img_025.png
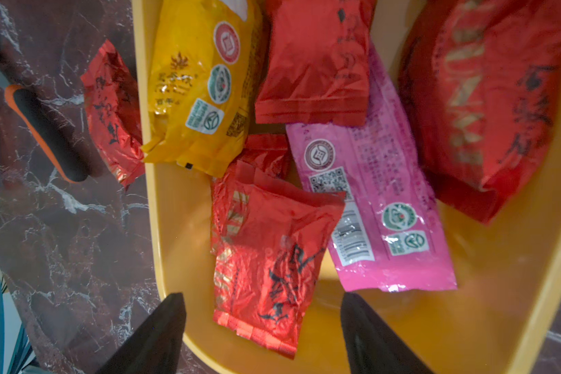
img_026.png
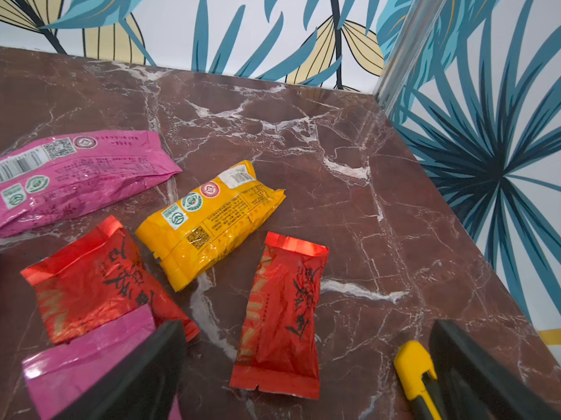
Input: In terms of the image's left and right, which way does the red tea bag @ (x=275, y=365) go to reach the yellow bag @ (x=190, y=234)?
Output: left
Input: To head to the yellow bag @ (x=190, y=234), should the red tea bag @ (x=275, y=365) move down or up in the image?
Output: up
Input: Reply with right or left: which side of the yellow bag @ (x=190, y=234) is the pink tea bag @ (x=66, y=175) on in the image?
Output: left
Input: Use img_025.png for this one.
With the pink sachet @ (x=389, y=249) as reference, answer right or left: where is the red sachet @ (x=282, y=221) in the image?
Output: left
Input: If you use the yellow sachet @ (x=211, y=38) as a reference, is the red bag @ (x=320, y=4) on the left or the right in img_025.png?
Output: right
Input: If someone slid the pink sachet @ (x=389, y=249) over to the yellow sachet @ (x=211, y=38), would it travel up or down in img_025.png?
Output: up
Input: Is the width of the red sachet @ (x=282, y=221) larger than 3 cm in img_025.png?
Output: Yes
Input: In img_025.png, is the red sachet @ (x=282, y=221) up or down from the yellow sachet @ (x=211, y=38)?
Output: down
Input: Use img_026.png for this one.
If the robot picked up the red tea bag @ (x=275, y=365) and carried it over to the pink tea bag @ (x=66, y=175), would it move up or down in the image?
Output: up
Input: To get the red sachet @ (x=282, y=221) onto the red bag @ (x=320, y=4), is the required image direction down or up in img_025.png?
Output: up
